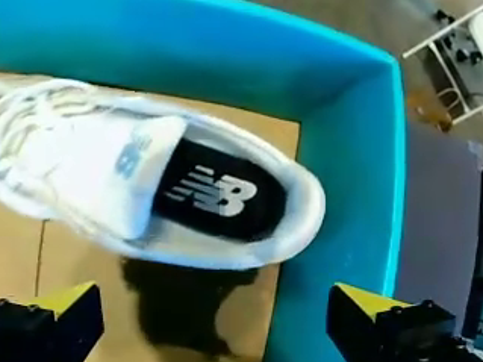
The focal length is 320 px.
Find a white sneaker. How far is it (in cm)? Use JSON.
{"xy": [156, 179], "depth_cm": 14.2}
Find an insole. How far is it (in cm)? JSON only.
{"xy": [214, 193], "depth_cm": 22.3}
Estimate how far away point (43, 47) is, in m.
0.198
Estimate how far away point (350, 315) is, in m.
0.092
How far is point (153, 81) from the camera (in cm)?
24.2
